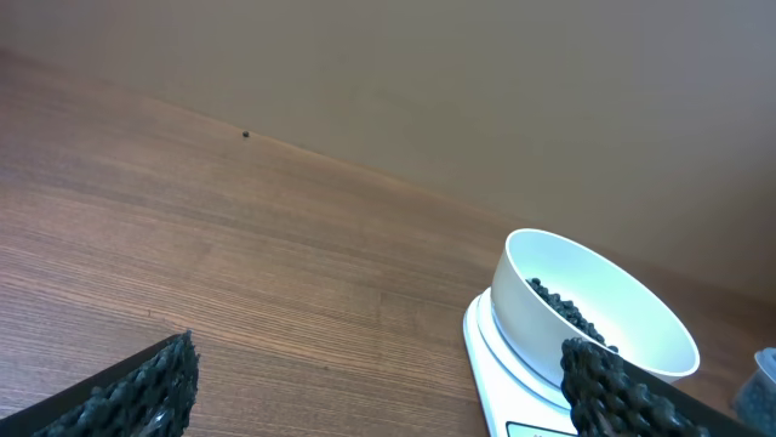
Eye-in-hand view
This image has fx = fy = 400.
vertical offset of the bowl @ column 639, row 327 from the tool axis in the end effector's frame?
You'd move 17.6cm down.

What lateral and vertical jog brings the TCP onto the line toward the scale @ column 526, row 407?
Just 10.4cm to the right and 18.6cm down.

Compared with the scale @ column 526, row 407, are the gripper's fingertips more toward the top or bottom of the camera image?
The gripper's fingertips are nearer the top of the camera image than the scale @ column 526, row 407.

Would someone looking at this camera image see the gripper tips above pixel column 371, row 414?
Yes.

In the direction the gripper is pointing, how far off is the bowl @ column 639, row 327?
Looks like 21.1cm.

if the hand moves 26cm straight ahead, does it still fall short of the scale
No

